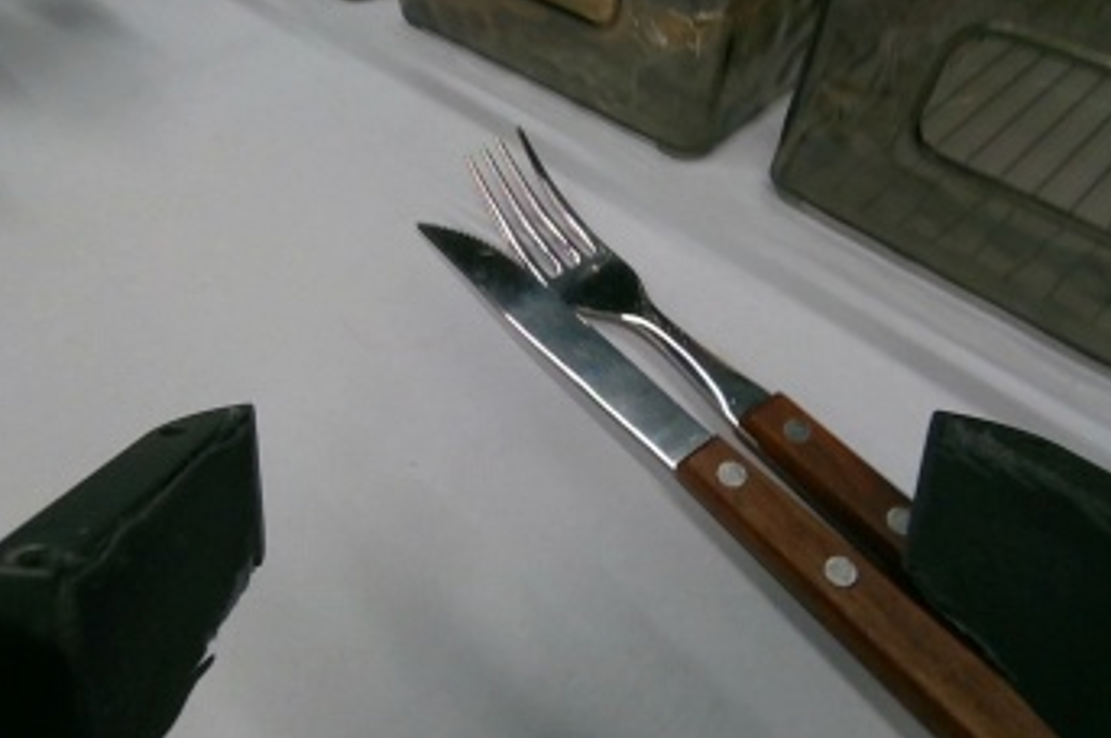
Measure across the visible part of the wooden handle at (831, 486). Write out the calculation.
True size ≈ 1.3 cm
Endpoints: (813, 507), (856, 458)
Size in pixels = √((856 - 813)² + (507 - 458)²) = 65 px
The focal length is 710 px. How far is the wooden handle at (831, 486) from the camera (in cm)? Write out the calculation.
Depth = focal length × true size / size in pixels = 710 × 1.3 / 65 = 14.2 cm
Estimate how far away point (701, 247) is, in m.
0.198
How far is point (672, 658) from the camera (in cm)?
13.2
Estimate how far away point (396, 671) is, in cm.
13.3
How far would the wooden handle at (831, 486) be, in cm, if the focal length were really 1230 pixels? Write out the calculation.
Depth = focal length × true size / size in pixels = 1230 × 1.3 / 65 = 24.6 cm
